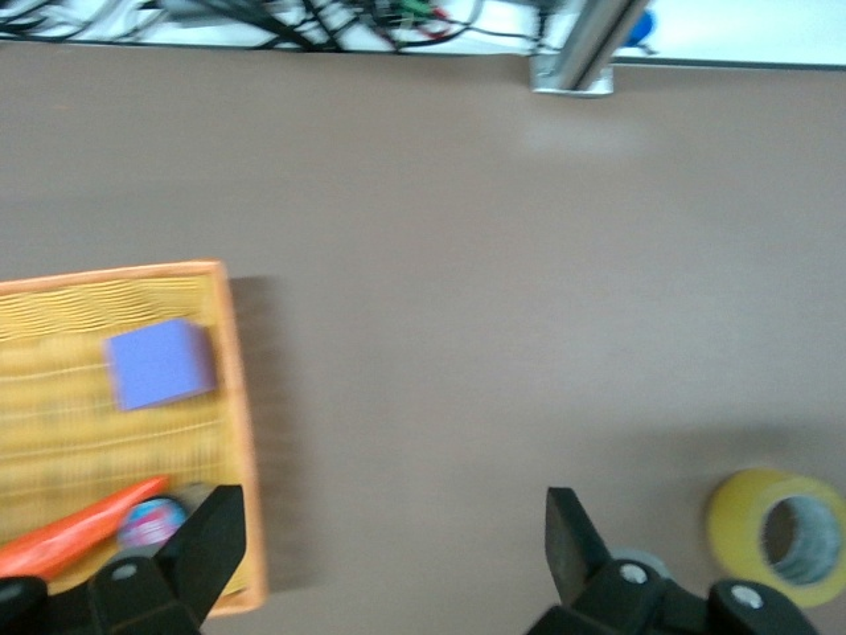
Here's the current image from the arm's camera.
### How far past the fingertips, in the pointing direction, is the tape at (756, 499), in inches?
about 11.1 in

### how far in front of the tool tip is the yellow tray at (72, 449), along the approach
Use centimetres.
about 28.2 cm

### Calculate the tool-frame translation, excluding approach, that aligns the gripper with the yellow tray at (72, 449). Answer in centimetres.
30.7 cm to the left, 7.5 cm down

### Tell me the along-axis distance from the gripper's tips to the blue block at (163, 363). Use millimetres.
about 244 mm

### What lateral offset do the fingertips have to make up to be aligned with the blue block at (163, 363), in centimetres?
20.1 cm to the left

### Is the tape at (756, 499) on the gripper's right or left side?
right

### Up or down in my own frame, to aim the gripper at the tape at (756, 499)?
down

